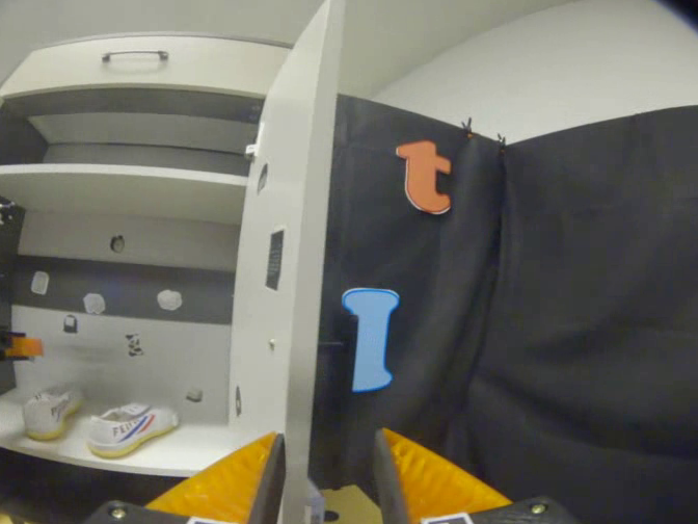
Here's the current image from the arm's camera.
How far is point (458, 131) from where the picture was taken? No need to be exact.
It's 109 cm away.
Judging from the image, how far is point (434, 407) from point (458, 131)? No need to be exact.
They're about 105 cm apart.
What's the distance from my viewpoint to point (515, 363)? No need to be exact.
85 cm, roughly.
